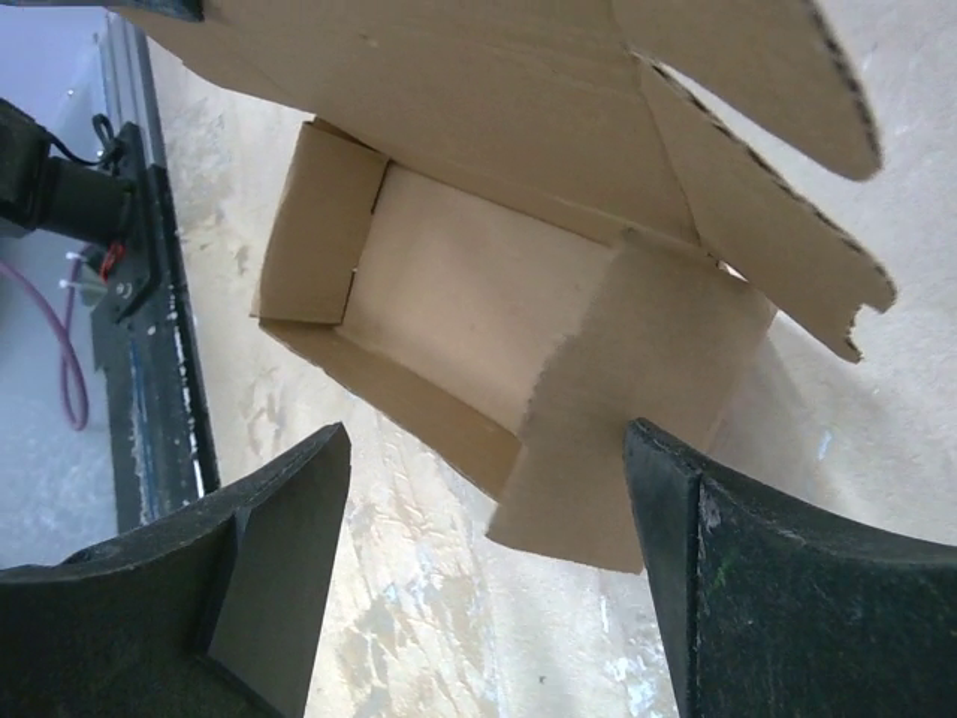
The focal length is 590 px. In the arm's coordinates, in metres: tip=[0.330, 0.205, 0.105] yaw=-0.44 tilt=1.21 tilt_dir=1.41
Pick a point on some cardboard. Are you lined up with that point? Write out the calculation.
Cardboard: pixel (443, 235)
Spot straight below the gripper: (635, 452)
Gap right in the picture ≈ -0.075 m
Gap up in the picture ≈ 0.102 m
Picture right, in the arm's axes = (cos(yaw), sin(yaw)) = (cos(-0.44), sin(-0.44)) = (0.905, -0.426)
Picture up, in the arm's axes = (-sin(yaw), cos(yaw)) = (0.426, 0.905)
Move = gap right × picture right + gap up × picture up = -0.075 × (0.905, -0.426) + 0.102 × (0.426, 0.905) = (-0.024, 0.124) m
Goal = tip + move = (0.330, 0.205) + (-0.024, 0.124) = (0.306, 0.329) m
Length of the move = √((-0.024)² + 0.124²) = 0.126 m
Lined up (within 0.02 m)? 0.126 ≥ 0.02, so no
